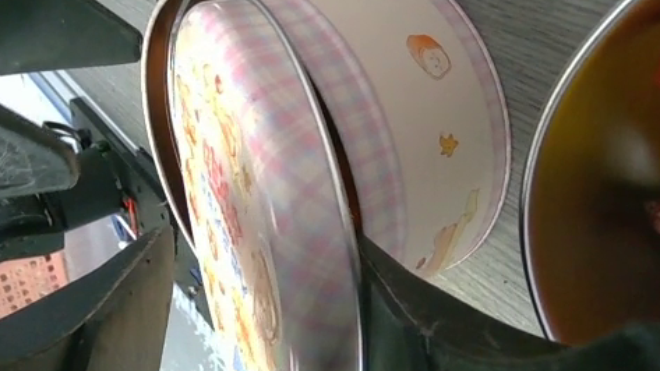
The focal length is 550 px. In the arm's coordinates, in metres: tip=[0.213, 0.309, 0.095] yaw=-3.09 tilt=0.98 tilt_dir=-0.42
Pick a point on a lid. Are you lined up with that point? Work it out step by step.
Lid: pixel (228, 183)
Going straight down, the gripper lands at: (255, 240)
Error right in the image ≈ -0.010 m
Error up in the image ≈ 0.014 m
Image right, in the arm's axes = (cos(yaw), sin(yaw)) = (cos(-3.09), sin(-3.09)) = (-0.999, -0.052)
Image up, in the arm's axes = (-sin(yaw), cos(yaw)) = (0.052, -0.999)
Move = error right · image right + error up · image up = -0.010 · (-0.999, -0.052) + 0.014 · (0.052, -0.999) = (0.011, -0.013) m
New position = tip + move = (0.213, 0.309) + (0.011, -0.013) = (0.224, 0.296) m
Length of the move = √(0.011² + (-0.013)²) = 0.017 m
Lined up (within 0.02 m)? 0.017 < 0.02, so yes
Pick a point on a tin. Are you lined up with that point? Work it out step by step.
Tin: pixel (396, 71)
Going straight down, the gripper lands at: (255, 240)
Error right in the image ≈ 0.007 m
Error up in the image ≈ 0.042 m
Image right, in the arm's axes = (cos(yaw), sin(yaw)) = (cos(-3.09), sin(-3.09)) = (-0.999, -0.052)
Image up, in the arm's axes = (-sin(yaw), cos(yaw)) = (0.052, -0.999)
Move = error right · image right + error up · image up = 0.007 · (-0.999, -0.052) + 0.042 · (0.052, -0.999) = (-0.005, -0.042) m
New position = tip + move = (0.213, 0.309) + (-0.005, -0.042) = (0.208, 0.267) m
Length of the move = √((-0.005)² + (-0.042)²) = 0.042 m
Lined up (within 0.02 m)? 0.042 ≥ 0.02, so no
